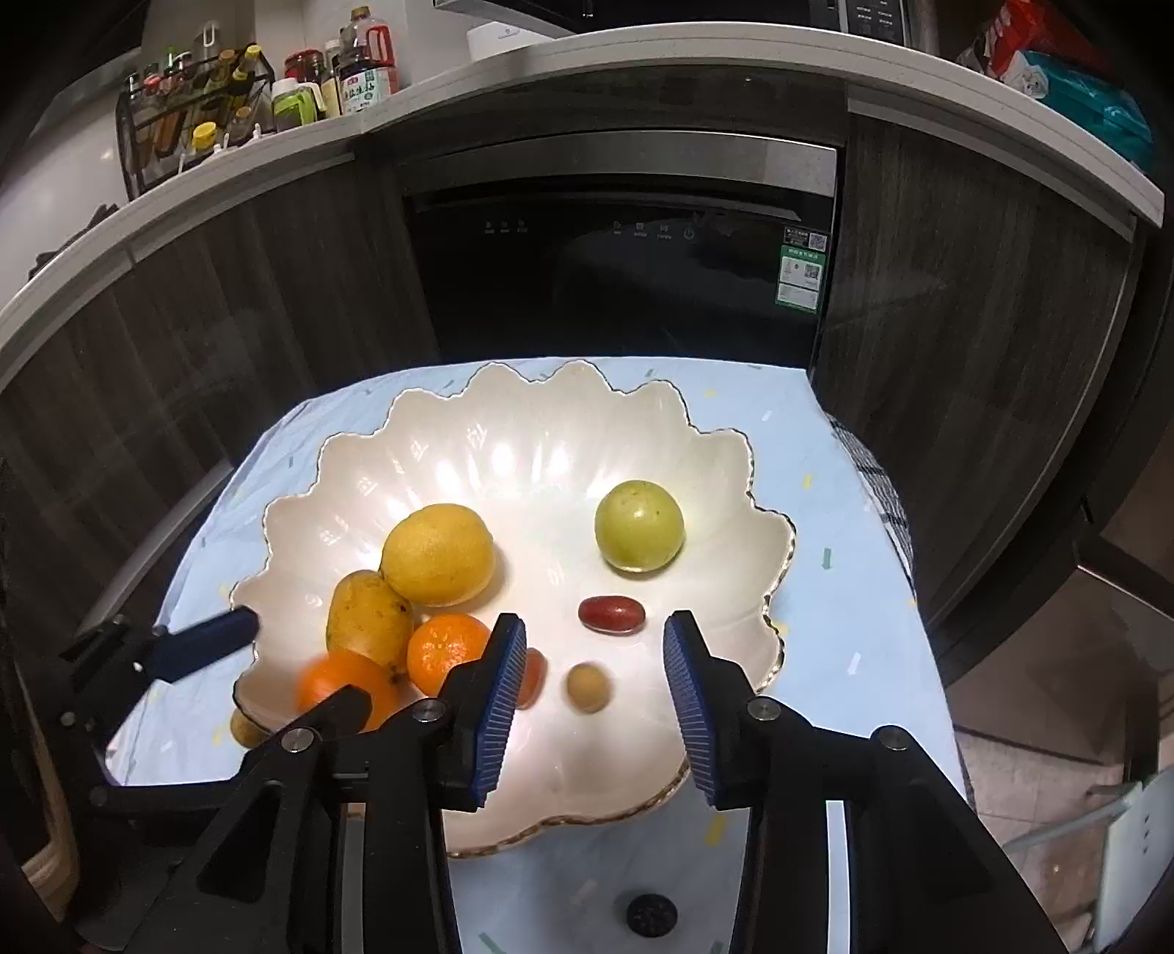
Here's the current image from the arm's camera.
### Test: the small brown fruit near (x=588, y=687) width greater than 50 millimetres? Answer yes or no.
no

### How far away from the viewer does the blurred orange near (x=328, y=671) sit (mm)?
147

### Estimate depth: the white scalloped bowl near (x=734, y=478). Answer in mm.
223

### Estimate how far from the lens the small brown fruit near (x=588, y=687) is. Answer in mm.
195

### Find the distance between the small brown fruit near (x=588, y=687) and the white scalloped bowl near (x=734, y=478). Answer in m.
0.13

